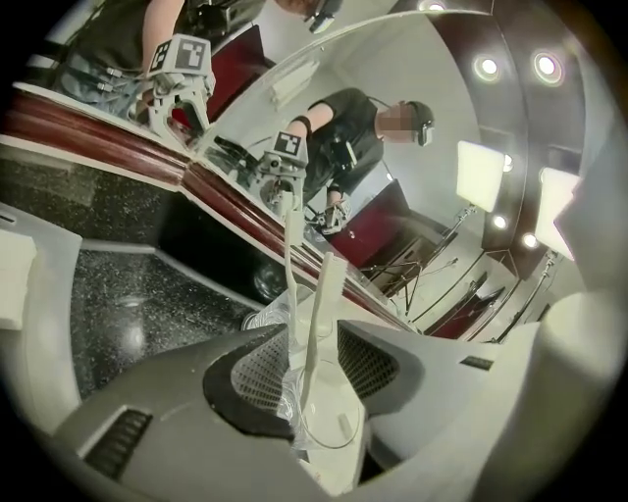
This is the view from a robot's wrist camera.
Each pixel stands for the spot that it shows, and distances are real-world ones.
Euclidean distance point column 179, row 300 to point column 207, row 290 = 4.5 cm
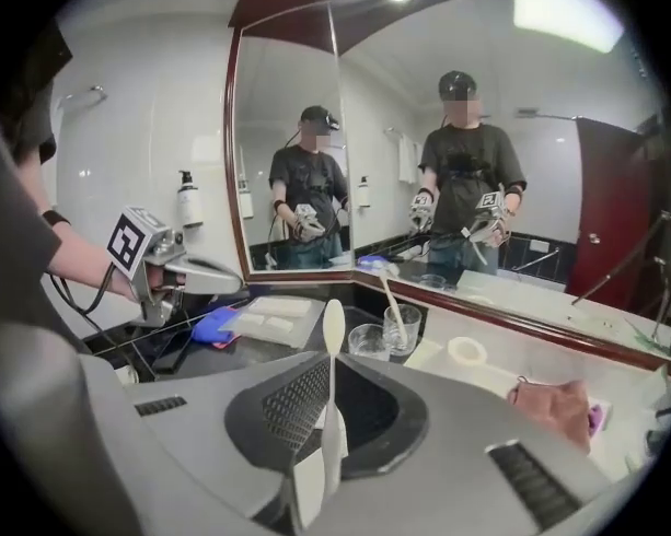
Euclidean distance point column 242, row 236 to point column 252, row 172 = 21.4 cm
